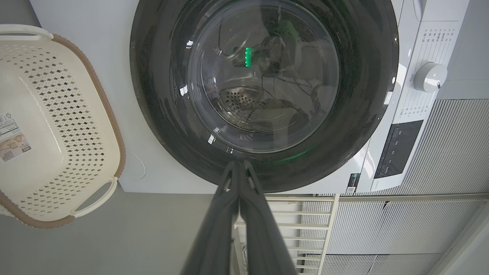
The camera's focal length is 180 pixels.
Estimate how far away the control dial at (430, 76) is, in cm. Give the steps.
Real span ≈ 5.2 cm
Edges: (426, 92), (434, 62)
Apparent span = √((434 − 426)² + (92 − 62)²) = 31 px
Distance = focal length × real span ÷ apparent span = 180 × 5.2 ÷ 31 = 30.2 cm
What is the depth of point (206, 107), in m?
0.405
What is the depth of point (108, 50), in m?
0.344
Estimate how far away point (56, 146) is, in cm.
37.8
